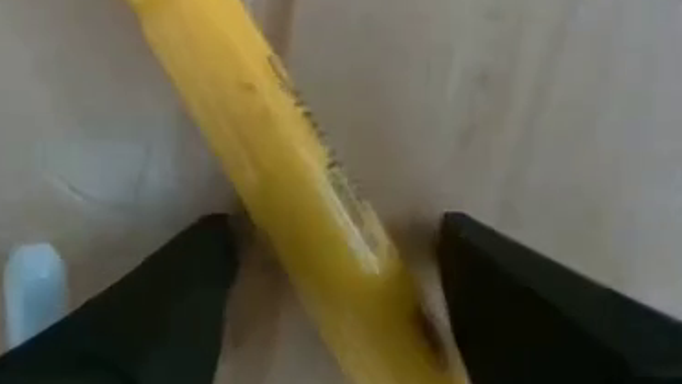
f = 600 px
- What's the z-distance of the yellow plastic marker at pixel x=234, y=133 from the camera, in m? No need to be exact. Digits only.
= 0.08
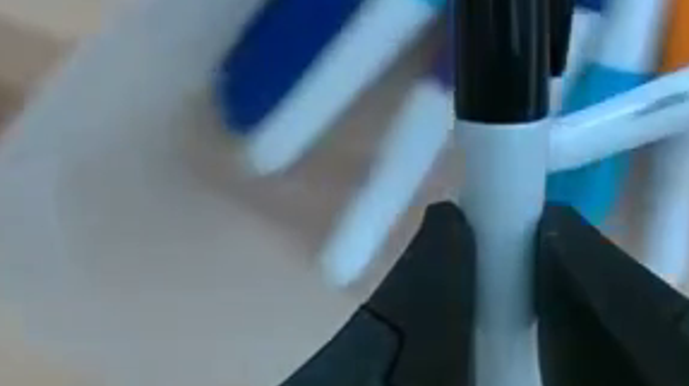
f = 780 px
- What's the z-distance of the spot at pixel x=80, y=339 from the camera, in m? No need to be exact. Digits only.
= 0.20
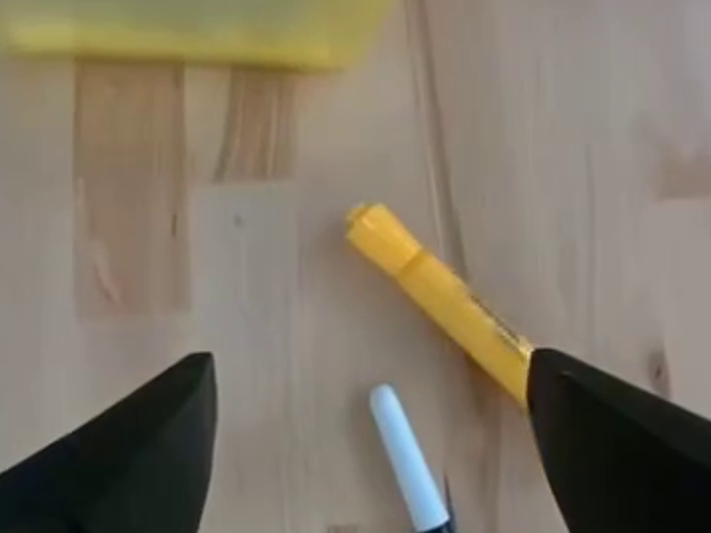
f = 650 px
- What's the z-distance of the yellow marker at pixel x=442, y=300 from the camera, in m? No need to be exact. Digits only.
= 0.23
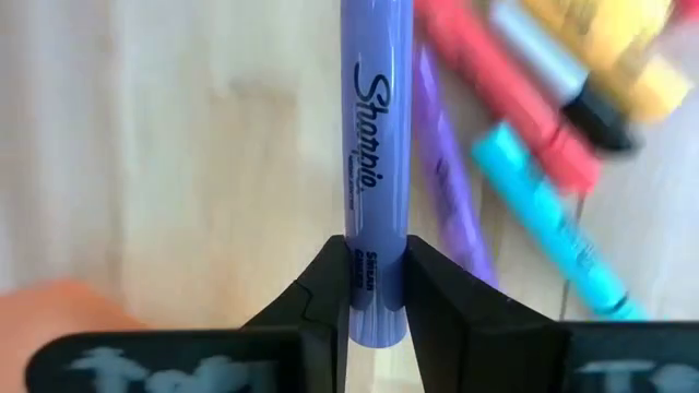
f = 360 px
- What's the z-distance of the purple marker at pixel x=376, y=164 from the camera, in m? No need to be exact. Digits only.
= 0.09
